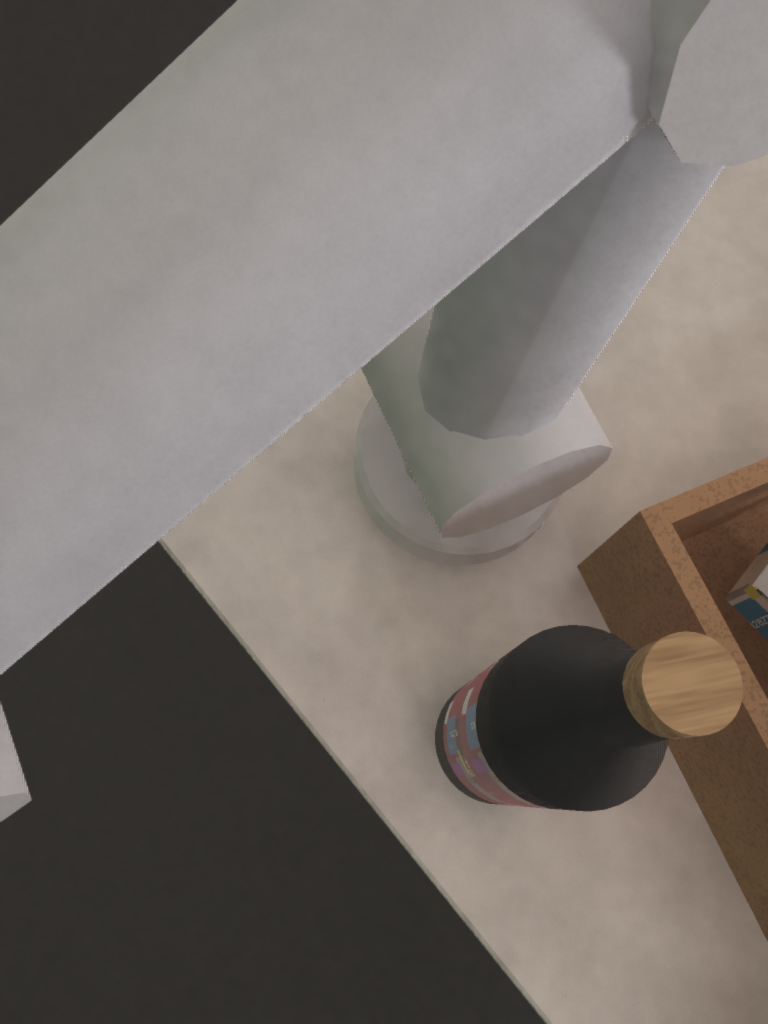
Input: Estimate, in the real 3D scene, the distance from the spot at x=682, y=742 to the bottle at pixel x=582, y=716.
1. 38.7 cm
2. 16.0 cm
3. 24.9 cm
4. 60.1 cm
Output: 3. 24.9 cm
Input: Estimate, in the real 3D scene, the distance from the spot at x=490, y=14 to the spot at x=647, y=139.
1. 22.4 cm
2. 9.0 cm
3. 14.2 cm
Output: 2. 9.0 cm
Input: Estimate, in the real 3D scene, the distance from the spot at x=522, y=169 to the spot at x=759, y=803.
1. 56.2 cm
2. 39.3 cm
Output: 2. 39.3 cm
